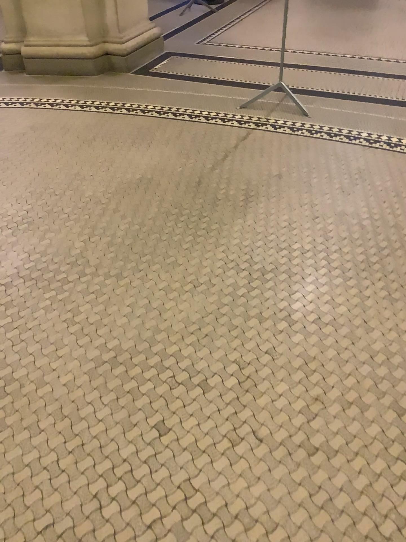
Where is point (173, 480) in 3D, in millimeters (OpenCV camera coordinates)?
(-80, 602, 1255)

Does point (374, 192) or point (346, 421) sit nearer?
point (346, 421)

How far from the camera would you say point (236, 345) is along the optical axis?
5.33 ft

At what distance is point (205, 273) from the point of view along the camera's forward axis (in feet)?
6.33

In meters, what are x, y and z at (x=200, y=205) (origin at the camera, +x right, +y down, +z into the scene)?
(-0.01, -0.31, 2.34)

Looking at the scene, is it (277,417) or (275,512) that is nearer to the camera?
(275,512)

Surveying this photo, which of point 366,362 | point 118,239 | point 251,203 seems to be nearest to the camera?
point 366,362

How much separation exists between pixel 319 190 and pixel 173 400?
148 cm

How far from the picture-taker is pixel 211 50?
4516 mm

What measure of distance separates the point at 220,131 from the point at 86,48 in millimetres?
1724

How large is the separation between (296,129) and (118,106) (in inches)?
54.5

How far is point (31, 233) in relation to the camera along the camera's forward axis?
2203 millimetres

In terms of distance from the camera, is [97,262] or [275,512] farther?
[97,262]

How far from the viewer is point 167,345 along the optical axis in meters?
1.63

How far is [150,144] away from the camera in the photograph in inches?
115

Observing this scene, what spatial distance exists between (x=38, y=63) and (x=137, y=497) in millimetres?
3985

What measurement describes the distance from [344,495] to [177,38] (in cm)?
491

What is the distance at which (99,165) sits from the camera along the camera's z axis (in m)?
2.71

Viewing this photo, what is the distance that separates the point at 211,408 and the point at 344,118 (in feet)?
8.21

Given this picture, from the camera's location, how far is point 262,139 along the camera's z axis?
2.93 meters

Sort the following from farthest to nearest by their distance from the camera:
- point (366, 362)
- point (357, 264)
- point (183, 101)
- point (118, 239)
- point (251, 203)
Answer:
point (183, 101), point (251, 203), point (118, 239), point (357, 264), point (366, 362)

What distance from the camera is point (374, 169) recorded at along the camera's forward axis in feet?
8.54

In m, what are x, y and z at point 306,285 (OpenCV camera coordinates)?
(0.43, 0.08, 1.85)
